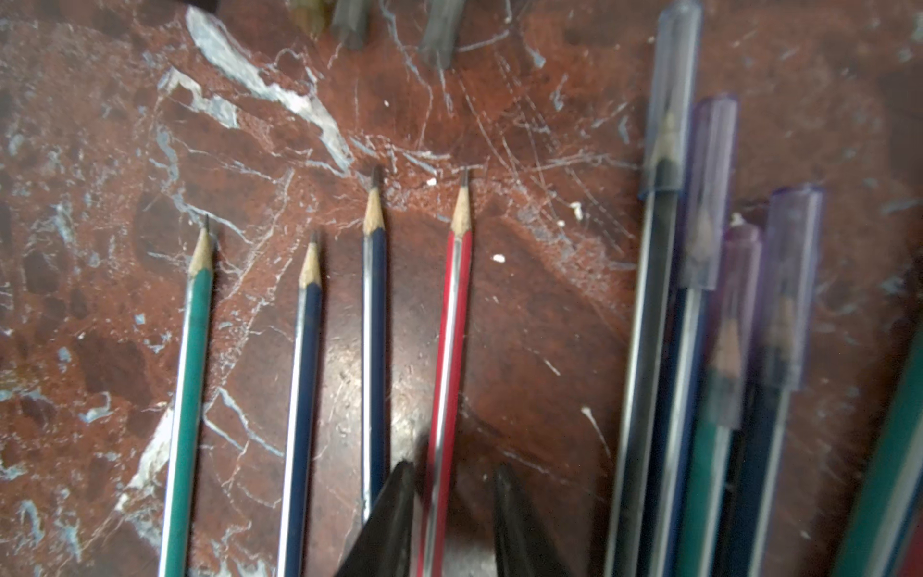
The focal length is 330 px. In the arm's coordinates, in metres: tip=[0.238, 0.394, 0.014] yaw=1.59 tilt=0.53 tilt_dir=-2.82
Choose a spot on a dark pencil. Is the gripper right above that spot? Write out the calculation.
Dark pencil: pixel (303, 397)
Going straight down, the gripper lands at: (455, 472)
Gap right in the picture ≈ -0.048 m
Gap up in the picture ≈ 0.020 m
Picture right, in the arm's axes = (cos(yaw), sin(yaw)) = (cos(1.59), sin(1.59)) = (-0.019, 1.000)
Picture up, in the arm's axes = (-sin(yaw), cos(yaw)) = (-1.000, -0.019)
Move = gap right · picture right + gap up · picture up = -0.048 · (-0.019, 1.000) + 0.020 · (-1.000, -0.019) = (-0.019, -0.048) m
Target = tip + move = (0.238, 0.394) + (-0.019, -0.048) = (0.219, 0.346) m
Distance to move = √((-0.019)² + (-0.048)²) = 0.052 m
Lined up (within 0.02 m)? 0.052 ≥ 0.02, so no
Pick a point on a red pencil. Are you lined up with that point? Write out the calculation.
Red pencil: pixel (459, 237)
Going straight down, the gripper lands at: (455, 472)
Gap right in the picture ≈ 0.002 m
Gap up in the picture ≈ 0.066 m
Picture right, in the arm's axes = (cos(yaw), sin(yaw)) = (cos(1.59), sin(1.59)) = (-0.019, 1.000)
Picture up, in the arm's axes = (-sin(yaw), cos(yaw)) = (-1.000, -0.019)
Move = gap right · picture right + gap up · picture up = 0.002 · (-0.019, 1.000) + 0.066 · (-1.000, -0.019) = (-0.066, 0.001) m
Target = tip + move = (0.238, 0.394) + (-0.066, 0.001) = (0.172, 0.395) m
Distance to move = √((-0.066)² + 0.001²) = 0.066 m
Lined up (within 0.02 m)? 0.066 ≥ 0.02, so no
